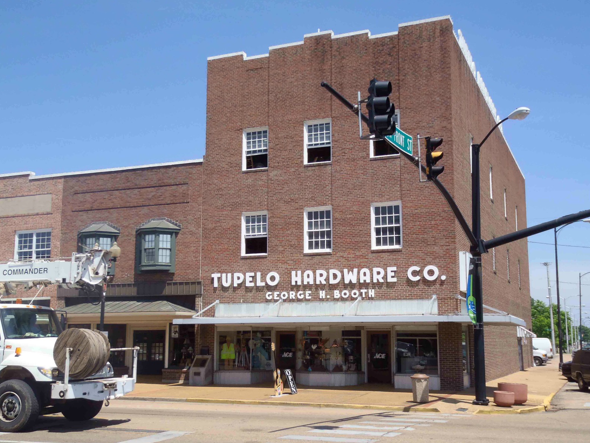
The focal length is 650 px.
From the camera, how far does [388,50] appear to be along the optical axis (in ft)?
82.7

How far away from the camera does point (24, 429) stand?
1282 cm

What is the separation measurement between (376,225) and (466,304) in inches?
178

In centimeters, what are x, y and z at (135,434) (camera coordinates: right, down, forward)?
(-309, 411, 1258)

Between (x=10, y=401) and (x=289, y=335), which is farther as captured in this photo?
(x=289, y=335)

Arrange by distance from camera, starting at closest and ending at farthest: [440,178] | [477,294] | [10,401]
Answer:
1. [10,401]
2. [477,294]
3. [440,178]

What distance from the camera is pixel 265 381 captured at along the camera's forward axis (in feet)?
86.0

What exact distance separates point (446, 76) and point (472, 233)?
8.04m

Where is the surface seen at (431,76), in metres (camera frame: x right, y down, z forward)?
(5.09, -5.43, 24.47)

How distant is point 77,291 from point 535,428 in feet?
65.7

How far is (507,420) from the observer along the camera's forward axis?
52.0ft

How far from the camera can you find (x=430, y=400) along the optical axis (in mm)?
19831

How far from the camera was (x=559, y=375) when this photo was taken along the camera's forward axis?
1396 inches

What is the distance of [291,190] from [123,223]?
7793 millimetres

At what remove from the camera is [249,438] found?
40.4ft

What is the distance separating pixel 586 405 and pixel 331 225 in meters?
10.5

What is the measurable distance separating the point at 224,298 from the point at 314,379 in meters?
4.78

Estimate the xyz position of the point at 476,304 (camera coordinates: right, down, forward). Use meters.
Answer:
(5.19, 2.39, 18.71)

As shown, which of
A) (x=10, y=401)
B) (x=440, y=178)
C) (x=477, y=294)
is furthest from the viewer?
(x=440, y=178)

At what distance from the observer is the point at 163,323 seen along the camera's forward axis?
27.6 m

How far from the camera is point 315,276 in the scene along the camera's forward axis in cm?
2469

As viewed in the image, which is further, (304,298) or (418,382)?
(304,298)
